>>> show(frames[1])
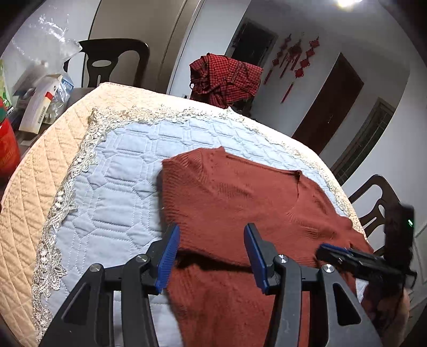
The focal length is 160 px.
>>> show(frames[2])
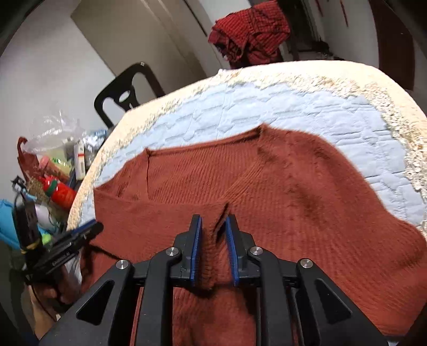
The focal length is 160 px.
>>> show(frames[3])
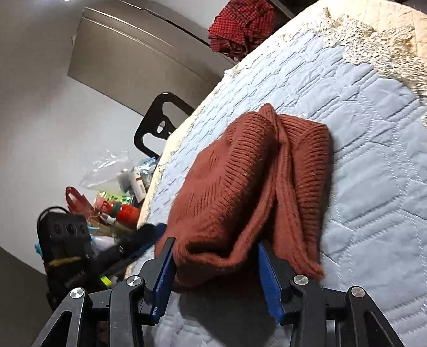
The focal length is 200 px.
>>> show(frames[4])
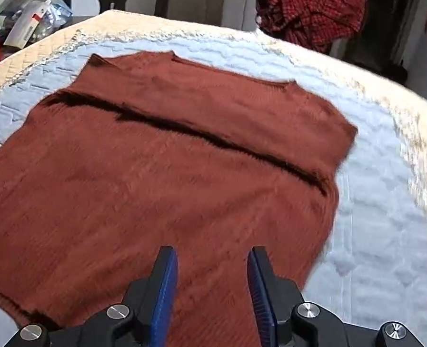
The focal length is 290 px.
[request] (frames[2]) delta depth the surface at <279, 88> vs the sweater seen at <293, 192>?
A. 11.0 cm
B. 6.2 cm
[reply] A. 11.0 cm
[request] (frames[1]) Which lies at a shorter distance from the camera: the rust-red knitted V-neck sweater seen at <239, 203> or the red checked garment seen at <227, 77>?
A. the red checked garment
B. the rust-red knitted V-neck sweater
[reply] B. the rust-red knitted V-neck sweater
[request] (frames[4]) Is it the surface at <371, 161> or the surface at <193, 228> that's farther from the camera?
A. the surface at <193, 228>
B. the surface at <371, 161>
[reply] B. the surface at <371, 161>
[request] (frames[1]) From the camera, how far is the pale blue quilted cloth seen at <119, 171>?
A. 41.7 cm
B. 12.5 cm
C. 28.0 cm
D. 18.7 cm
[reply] D. 18.7 cm
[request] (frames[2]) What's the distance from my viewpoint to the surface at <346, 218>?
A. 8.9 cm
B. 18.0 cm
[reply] A. 8.9 cm
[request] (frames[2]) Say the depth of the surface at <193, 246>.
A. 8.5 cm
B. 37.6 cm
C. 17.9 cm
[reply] A. 8.5 cm
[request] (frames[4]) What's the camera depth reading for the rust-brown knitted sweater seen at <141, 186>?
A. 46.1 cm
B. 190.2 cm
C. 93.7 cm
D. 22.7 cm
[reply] D. 22.7 cm
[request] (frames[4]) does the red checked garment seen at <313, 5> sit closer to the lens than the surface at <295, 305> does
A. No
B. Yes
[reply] A. No
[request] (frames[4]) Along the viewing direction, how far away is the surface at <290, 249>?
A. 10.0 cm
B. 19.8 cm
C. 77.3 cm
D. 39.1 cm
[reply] B. 19.8 cm
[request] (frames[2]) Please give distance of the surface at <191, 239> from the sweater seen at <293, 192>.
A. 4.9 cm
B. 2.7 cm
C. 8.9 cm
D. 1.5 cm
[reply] C. 8.9 cm
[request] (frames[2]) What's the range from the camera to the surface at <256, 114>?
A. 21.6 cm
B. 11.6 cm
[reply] A. 21.6 cm
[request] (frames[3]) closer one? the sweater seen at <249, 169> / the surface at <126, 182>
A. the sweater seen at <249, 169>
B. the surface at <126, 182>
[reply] A. the sweater seen at <249, 169>
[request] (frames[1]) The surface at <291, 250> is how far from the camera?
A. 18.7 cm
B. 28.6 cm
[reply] A. 18.7 cm
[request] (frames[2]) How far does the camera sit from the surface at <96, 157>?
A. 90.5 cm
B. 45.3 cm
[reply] B. 45.3 cm
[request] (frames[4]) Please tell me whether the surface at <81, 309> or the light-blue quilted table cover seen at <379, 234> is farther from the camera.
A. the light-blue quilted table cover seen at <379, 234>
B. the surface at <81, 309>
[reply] A. the light-blue quilted table cover seen at <379, 234>
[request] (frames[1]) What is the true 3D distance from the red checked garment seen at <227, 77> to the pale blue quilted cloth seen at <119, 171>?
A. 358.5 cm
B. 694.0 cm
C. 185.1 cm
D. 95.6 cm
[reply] D. 95.6 cm
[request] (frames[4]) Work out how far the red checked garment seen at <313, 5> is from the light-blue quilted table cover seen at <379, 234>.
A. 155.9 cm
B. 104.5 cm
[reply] B. 104.5 cm
